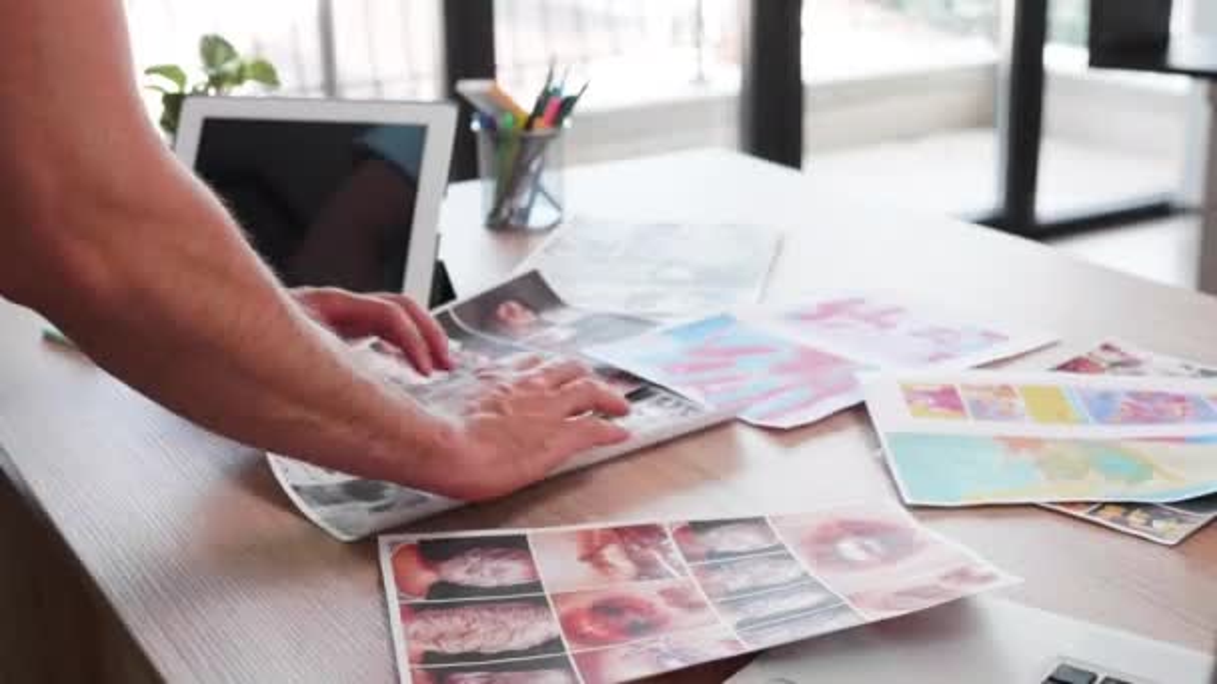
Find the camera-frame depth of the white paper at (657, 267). about 206 centimeters
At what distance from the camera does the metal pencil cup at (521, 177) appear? about 223 centimeters
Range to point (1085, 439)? about 163 centimeters
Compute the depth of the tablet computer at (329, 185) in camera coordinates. about 192 centimeters
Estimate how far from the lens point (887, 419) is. about 166 centimeters
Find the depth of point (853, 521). about 152 centimeters
